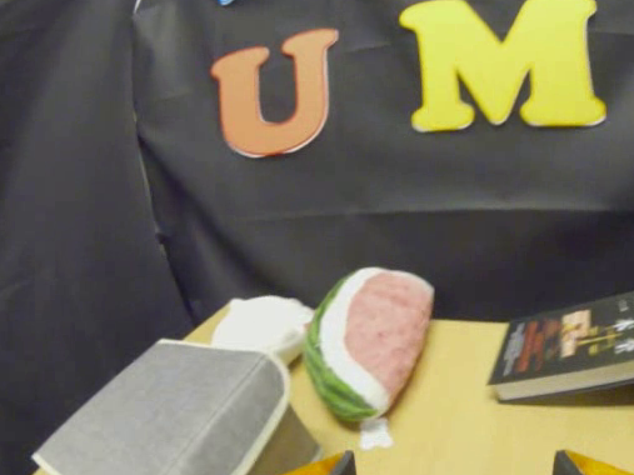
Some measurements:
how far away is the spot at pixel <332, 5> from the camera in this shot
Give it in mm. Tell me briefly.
It's 755 mm away.
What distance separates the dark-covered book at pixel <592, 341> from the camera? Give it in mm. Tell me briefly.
381 mm from the camera.
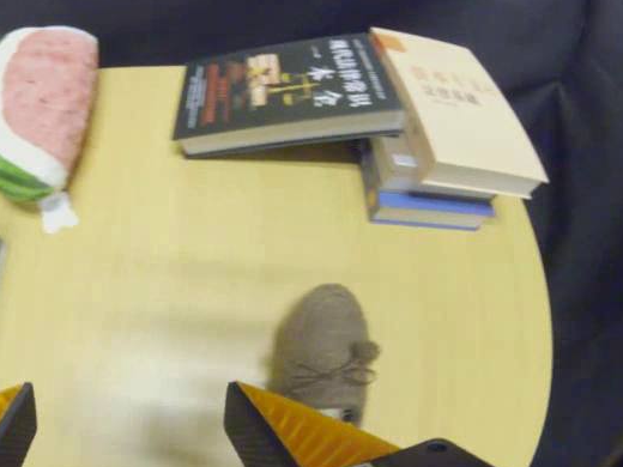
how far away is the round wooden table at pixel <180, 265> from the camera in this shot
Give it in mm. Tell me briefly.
It's 369 mm away.
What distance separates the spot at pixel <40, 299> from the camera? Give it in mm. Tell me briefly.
310 mm from the camera.
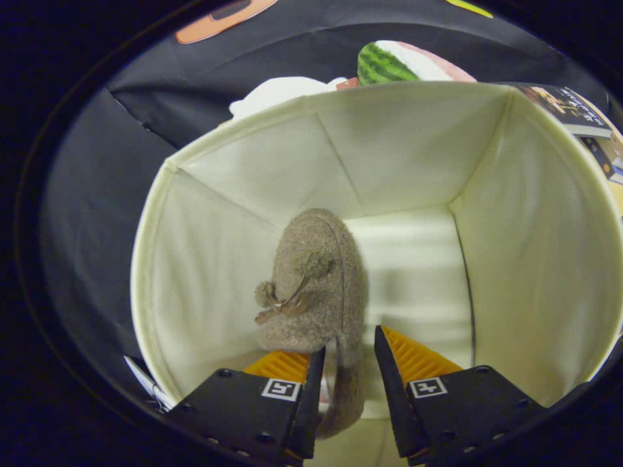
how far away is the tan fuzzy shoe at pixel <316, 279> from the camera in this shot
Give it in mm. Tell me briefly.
It's 128 mm away.
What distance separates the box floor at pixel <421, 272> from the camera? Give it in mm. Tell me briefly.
163 mm from the camera.
